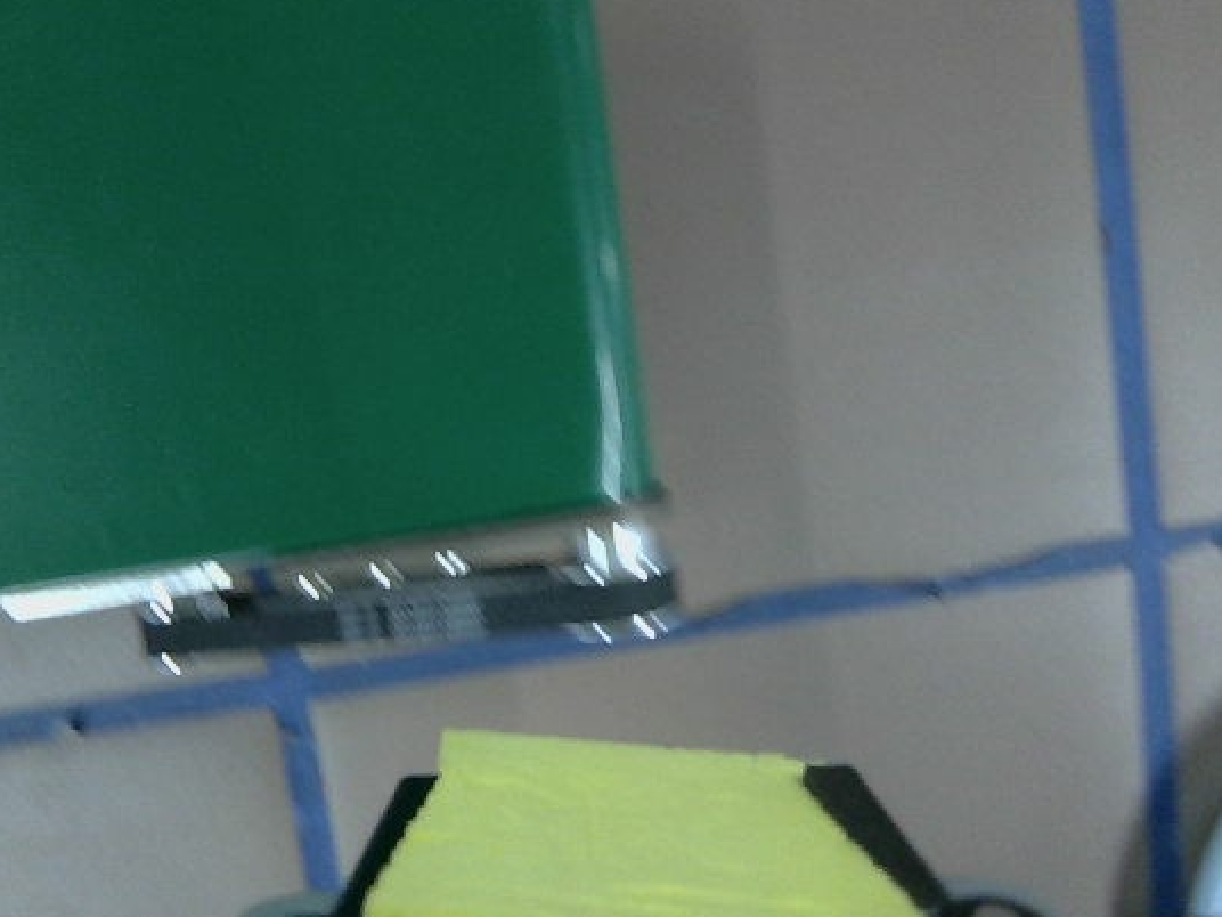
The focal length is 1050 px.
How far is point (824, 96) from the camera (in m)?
0.284
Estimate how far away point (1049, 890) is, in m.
0.318
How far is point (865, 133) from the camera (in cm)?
28.5
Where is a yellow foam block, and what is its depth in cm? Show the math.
Position in the image: (557, 863)
Endpoints: (390, 859), (872, 859)
Apparent span = 872 - 390 = 482 px
True span ≈ 5.9 cm
Depth = focal length · true span / apparent span = 1050 · 5.9 / 482 = 12.9 cm
